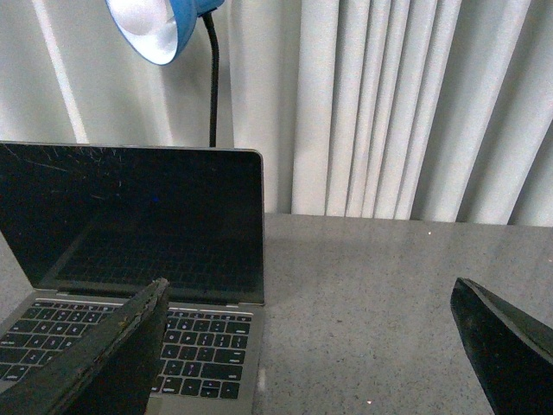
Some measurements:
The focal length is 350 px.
Give me the depth of the spot at [450, 231].
1) 39.4 centimeters 2) 26.4 centimeters 3) 58.7 centimeters

3)

In this image, which is closer: the spot at [235, 156] or the spot at [146, 373]?
1) the spot at [235, 156] 2) the spot at [146, 373]

2)

What's the distance to the spot at [487, 186] from the camera position?
1) 128.7 centimeters 2) 26.8 centimeters 3) 281.9 centimeters 4) 58.8 centimeters

4)

Need depth of the spot at [359, 86] from the camera.
1) 49.5 centimeters 2) 161.7 centimeters 3) 89.4 centimeters

1)

What depth does the camera see the spot at [110, 143] at?
1) 36.5 centimeters 2) 60.7 centimeters

2)

